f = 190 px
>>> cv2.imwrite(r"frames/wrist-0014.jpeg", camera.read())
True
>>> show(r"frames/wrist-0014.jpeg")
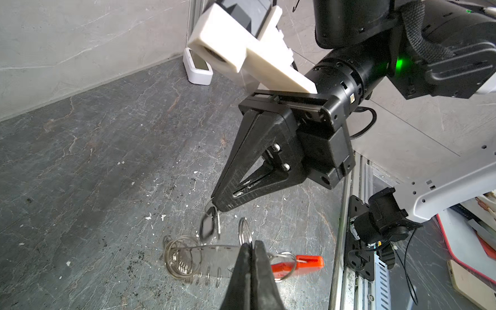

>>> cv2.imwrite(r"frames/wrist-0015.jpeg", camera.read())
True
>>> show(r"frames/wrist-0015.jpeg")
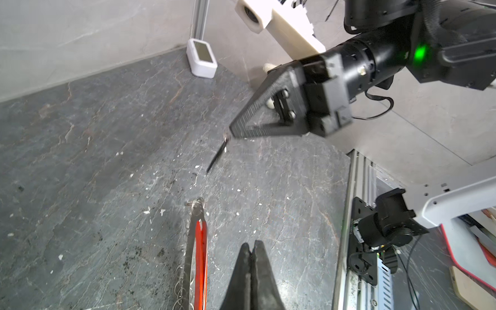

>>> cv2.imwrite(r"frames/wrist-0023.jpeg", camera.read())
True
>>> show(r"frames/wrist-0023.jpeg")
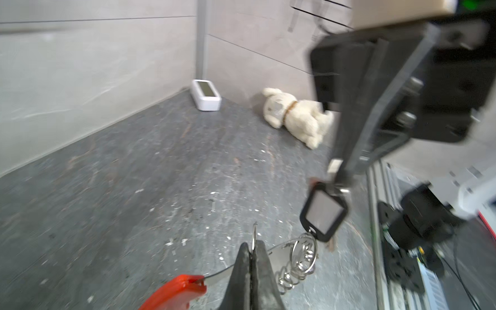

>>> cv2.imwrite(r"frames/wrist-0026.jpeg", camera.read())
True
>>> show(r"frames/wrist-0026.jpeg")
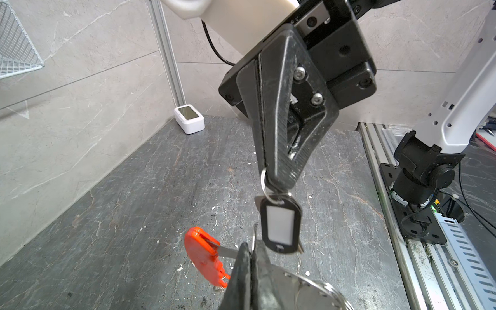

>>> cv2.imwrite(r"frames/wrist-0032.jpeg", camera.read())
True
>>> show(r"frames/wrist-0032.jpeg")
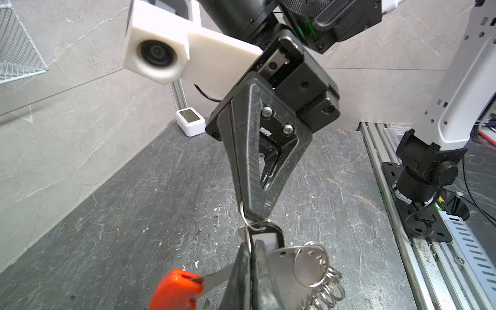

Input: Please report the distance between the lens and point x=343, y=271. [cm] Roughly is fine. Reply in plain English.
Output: The camera is 32 centimeters from point x=343, y=271.
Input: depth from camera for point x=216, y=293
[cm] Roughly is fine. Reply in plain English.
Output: 32 centimeters from the camera.
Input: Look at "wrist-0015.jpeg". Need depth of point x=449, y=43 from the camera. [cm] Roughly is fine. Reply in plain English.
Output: I'd estimate 16 centimeters.
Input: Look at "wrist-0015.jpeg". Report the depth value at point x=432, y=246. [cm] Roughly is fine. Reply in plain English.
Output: 54 centimeters from the camera.
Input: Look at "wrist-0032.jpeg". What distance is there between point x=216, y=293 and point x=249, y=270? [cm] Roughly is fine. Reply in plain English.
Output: 30 centimeters or so.
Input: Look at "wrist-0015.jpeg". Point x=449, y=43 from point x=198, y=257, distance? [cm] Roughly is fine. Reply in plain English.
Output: I get 39 centimeters.
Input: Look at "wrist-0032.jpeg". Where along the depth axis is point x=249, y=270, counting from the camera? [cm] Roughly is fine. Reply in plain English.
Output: The camera is 8 centimeters from point x=249, y=270.
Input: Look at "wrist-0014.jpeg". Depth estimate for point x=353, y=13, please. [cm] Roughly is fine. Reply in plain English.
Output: It's about 14 centimeters away.
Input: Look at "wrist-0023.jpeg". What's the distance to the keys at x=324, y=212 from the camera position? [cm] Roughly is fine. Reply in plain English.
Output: Somewhere near 10 centimeters.
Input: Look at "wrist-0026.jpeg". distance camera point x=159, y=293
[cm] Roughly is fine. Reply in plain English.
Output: Depth: 32 centimeters.
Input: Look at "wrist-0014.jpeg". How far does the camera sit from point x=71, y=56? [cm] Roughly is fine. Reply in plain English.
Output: About 43 centimeters from the camera.
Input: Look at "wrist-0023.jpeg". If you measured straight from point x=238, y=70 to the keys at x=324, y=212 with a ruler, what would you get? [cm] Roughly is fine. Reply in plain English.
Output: The distance is about 72 centimeters.
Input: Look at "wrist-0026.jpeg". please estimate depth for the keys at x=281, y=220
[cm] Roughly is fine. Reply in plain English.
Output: Maybe 10 centimeters.
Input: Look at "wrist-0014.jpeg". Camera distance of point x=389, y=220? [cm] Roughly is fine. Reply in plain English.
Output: Around 38 centimeters.
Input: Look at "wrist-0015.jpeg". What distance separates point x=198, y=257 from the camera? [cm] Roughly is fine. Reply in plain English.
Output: Maybe 32 centimeters.
